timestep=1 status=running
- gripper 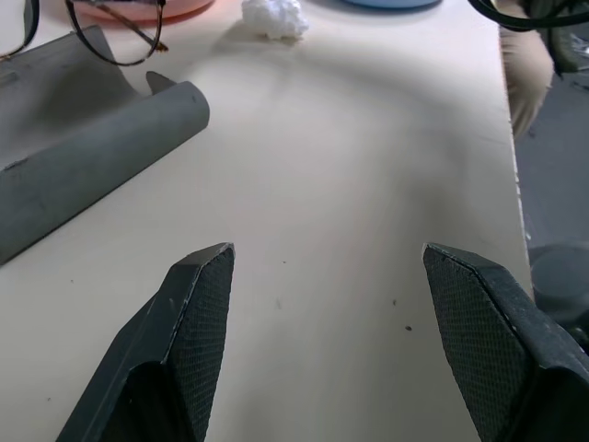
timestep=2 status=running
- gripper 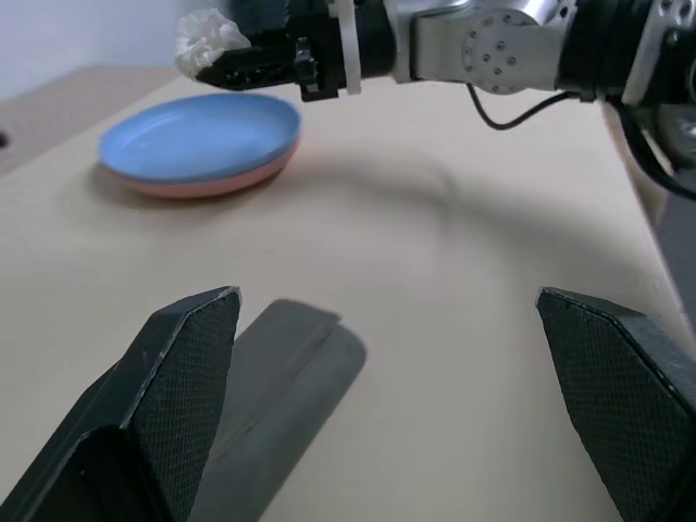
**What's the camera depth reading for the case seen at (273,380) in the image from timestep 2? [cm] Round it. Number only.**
23

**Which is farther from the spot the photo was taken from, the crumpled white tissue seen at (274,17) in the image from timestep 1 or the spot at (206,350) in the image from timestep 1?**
crumpled white tissue seen at (274,17) in the image from timestep 1

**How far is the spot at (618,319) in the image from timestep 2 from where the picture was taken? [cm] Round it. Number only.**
7

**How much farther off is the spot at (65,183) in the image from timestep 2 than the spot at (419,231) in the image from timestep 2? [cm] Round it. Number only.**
9

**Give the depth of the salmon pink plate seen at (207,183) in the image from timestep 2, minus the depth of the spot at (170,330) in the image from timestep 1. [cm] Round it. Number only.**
30

